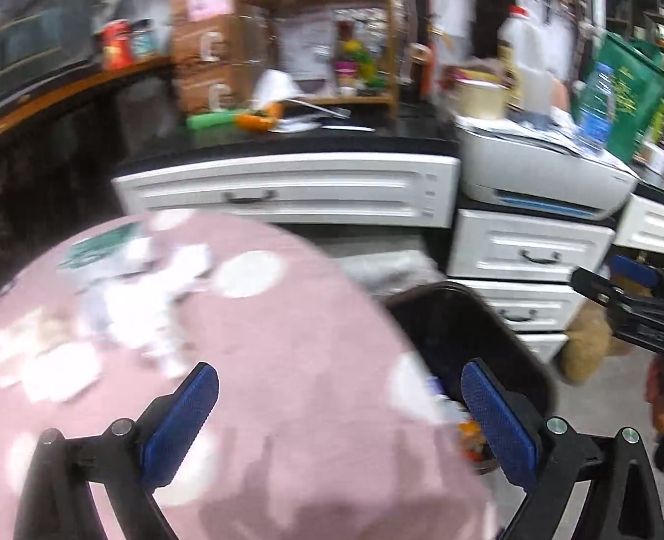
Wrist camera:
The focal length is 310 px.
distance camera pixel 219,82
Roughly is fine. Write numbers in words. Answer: twenty-seven inches
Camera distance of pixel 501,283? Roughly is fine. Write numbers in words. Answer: twenty-five inches
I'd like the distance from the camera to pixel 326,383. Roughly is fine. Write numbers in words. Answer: eight inches
